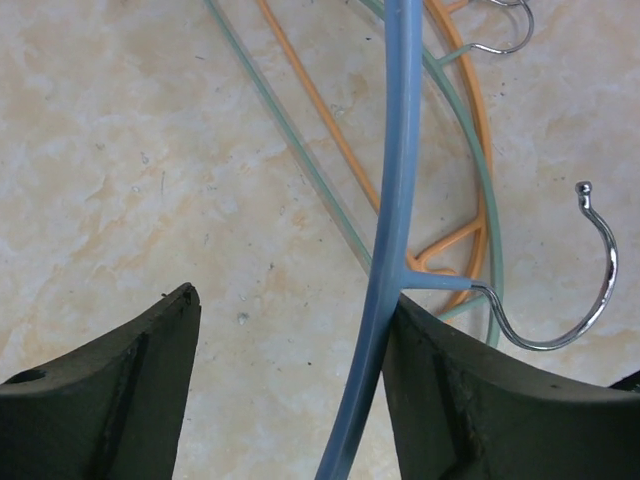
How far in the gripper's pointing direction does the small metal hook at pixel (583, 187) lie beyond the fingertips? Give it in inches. 5.8 in.
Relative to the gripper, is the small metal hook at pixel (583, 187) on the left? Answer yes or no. No.
